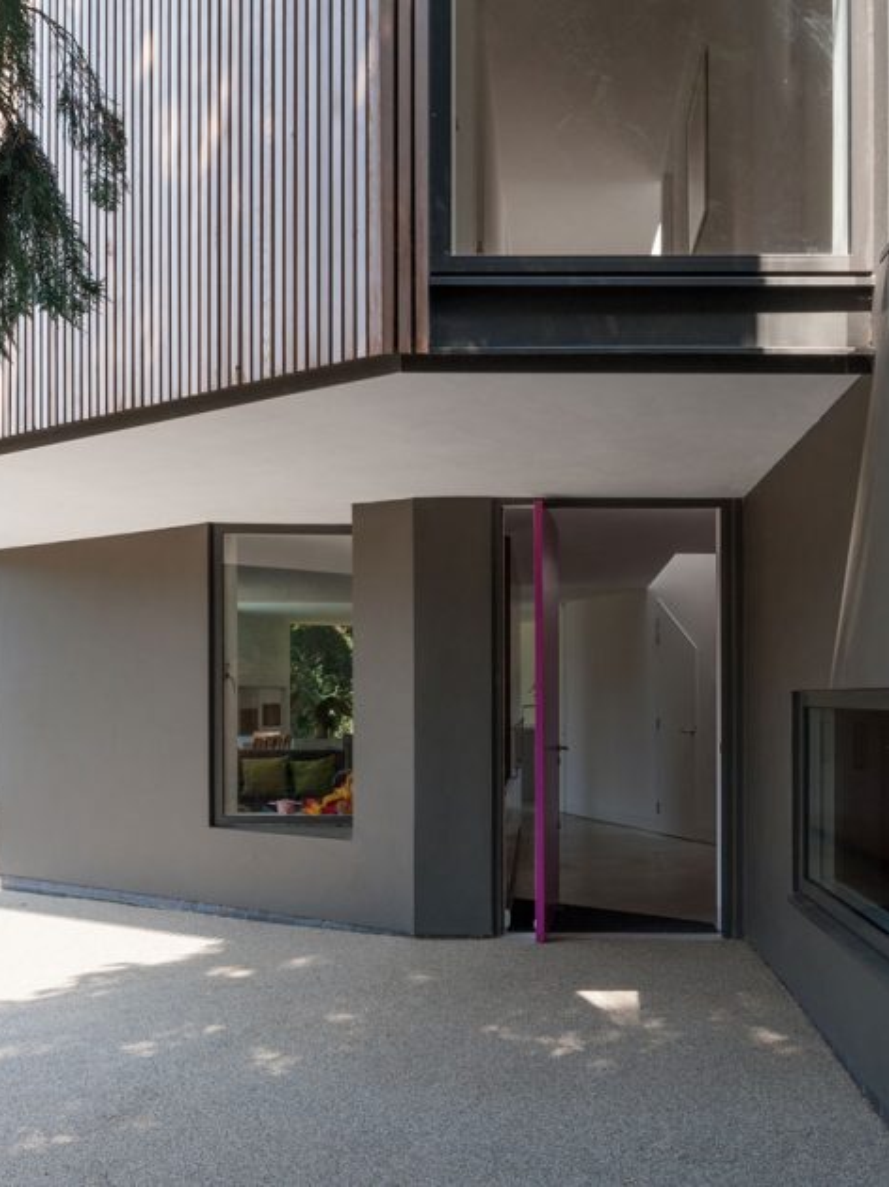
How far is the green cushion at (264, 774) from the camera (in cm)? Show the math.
Endpoints: (239, 777), (289, 777)
Real span ≈ 32.0 cm
Apparent span = 289 - 239 = 50 px
Focal length ≈ 1240 px
Depth = focal length * real span / apparent span = 1240 * 32.0 / 50 = 793.6 cm
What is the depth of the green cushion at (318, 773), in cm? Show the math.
Endpoints: (288, 767), (342, 767)
Real span ≈ 33.9 cm
Apparent span = 342 - 288 = 54 px
Depth = focal length * real span / apparent span = 1240 * 33.9 / 54 = 778.4 cm
